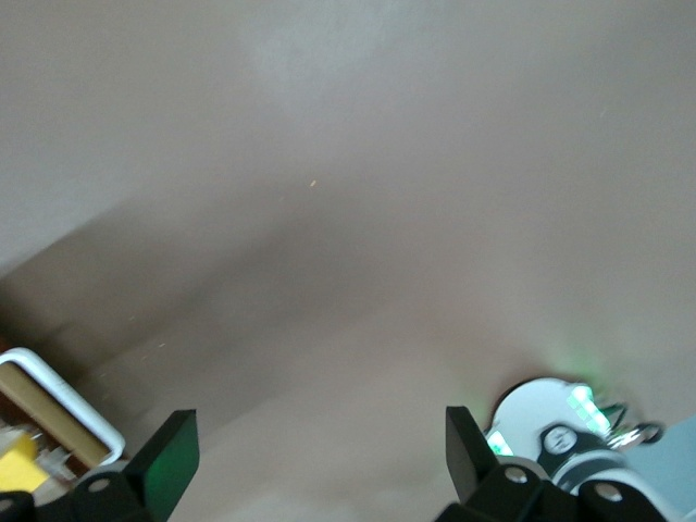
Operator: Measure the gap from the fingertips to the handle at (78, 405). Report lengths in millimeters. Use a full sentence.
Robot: The separation between the fingertips and the handle at (78, 405) measures 412mm.
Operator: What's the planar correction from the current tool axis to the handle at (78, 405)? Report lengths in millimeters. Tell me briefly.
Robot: Go 280mm to the left and 126mm down.
